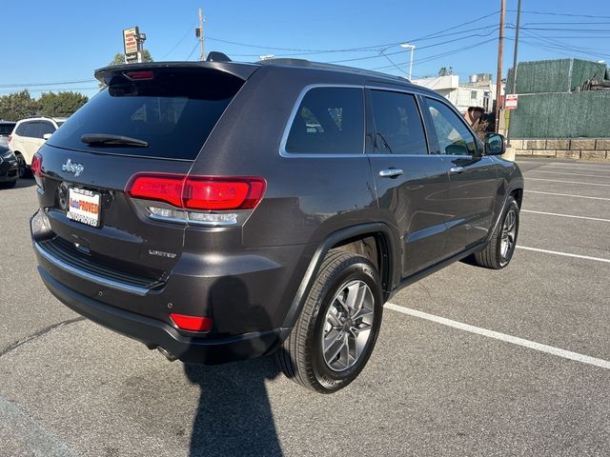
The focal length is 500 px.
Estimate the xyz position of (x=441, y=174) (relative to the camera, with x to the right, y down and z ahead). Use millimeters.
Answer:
(1047, -412, 3805)

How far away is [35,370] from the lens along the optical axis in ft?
10.1

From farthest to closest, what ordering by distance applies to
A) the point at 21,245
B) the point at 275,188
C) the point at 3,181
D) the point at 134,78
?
1. the point at 3,181
2. the point at 21,245
3. the point at 134,78
4. the point at 275,188

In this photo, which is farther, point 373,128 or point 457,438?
point 373,128

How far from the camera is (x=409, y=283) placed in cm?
358

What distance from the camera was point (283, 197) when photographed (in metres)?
2.38

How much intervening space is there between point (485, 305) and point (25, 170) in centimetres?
1302

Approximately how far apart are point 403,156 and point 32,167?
2.51 meters

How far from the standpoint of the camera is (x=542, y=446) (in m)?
2.49

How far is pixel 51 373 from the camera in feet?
10.0

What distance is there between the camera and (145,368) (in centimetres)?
313

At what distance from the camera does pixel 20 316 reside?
12.6ft

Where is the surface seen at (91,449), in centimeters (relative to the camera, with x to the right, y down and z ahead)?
(-103, 107, 240)

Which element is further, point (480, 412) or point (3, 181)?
point (3, 181)

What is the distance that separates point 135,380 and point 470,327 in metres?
2.48

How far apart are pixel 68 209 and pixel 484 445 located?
8.33 ft

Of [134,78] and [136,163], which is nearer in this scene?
[136,163]

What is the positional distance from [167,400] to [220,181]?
4.56ft

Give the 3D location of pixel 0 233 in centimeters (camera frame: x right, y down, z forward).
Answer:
(-402, 7, 656)

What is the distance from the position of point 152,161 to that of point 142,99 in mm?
626

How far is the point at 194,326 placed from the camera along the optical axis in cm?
228

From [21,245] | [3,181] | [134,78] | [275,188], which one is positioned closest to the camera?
[275,188]

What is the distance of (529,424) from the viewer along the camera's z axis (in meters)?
2.66
